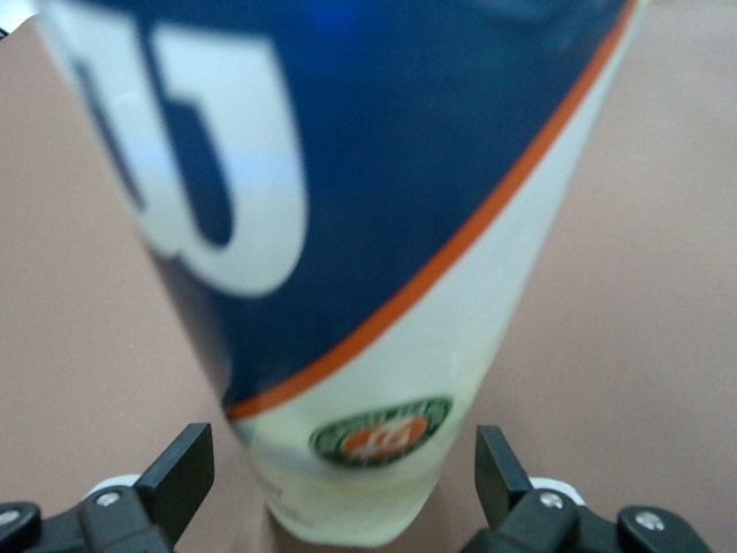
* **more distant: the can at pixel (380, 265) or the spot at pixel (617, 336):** The spot at pixel (617, 336).
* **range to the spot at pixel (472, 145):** 2.9in.
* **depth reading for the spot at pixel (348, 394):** 3.7in.
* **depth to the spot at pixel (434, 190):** 2.9in.
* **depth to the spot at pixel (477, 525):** 7.2in.
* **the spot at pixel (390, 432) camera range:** 4.1in.
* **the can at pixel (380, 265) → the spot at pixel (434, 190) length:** 0.6in.
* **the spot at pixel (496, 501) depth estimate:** 4.9in.
